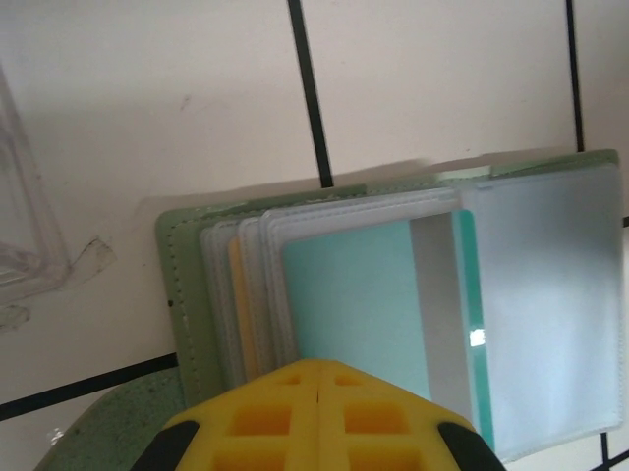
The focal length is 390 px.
Operator: Camera distance of point x=120, y=195?
Robot: 0.094 m
Operator: how far is it point x=551, y=159 to point x=591, y=425
Robot: 0.102 m
Operator: Which is the more distant of point x=581, y=395 and point x=398, y=268?
Robot: point x=581, y=395
Operator: Compute the depth of point x=551, y=159 in camera coordinates.
Robot: 0.136 m
Operator: How far away from the viewer does point x=527, y=151 sit?
Robot: 0.133 m
Operator: What is the depth value of point x=591, y=425?
Robot: 0.146 m
Operator: camera to point x=454, y=62 distance pls
Robot: 0.120 m
